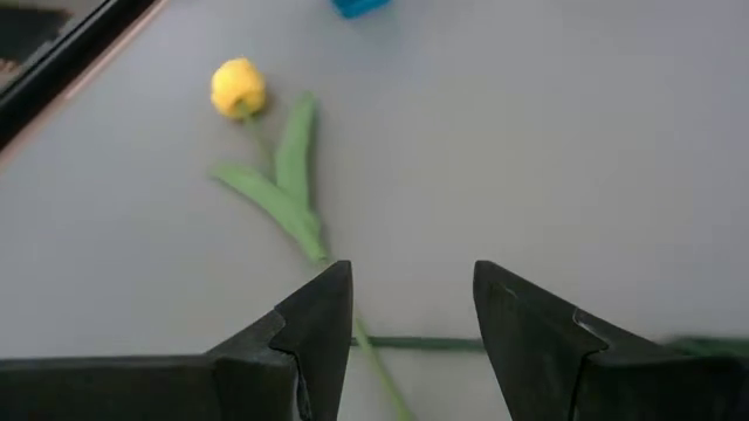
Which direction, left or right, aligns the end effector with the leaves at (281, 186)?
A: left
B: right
A: left
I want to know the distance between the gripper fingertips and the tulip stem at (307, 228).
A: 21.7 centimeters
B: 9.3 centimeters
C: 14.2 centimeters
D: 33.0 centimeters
B: 9.3 centimeters
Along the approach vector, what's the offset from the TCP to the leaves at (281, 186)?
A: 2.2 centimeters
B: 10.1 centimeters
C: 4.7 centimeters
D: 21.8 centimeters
B: 10.1 centimeters
